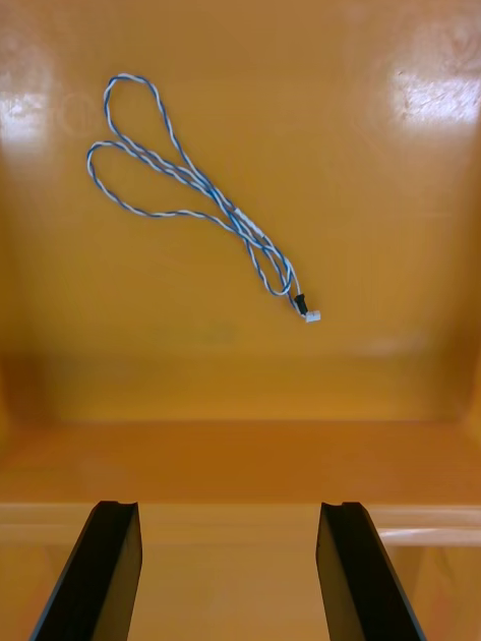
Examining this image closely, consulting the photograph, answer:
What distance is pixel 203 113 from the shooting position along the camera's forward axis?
195mm

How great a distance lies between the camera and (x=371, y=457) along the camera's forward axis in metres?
0.241

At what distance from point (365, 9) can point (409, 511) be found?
0.799ft

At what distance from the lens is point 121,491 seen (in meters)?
0.217

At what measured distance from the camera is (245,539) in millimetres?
219

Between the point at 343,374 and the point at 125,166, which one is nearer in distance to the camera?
the point at 125,166

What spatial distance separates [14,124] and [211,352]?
159 mm

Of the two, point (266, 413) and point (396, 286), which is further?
point (266, 413)

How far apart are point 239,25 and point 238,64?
15 mm

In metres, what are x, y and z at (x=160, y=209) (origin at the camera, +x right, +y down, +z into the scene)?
(-0.043, -0.059, 0.212)

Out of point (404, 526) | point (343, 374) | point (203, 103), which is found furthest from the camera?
point (343, 374)

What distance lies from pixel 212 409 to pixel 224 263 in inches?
3.87

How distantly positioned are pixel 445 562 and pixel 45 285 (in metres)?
0.328

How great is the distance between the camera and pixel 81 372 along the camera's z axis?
0.826ft

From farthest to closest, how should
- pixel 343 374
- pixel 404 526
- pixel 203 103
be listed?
pixel 343 374, pixel 404 526, pixel 203 103

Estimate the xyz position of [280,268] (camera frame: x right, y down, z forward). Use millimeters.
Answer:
(22, -29, 224)

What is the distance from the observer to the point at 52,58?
0.607ft

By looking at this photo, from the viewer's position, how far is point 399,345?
245mm

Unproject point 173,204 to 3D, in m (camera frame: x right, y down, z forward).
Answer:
(-0.036, -0.062, 0.211)

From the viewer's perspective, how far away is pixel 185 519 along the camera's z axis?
0.700ft

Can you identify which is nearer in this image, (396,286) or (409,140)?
(409,140)

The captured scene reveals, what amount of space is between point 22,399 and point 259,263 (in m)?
0.179

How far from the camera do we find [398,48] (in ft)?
0.606
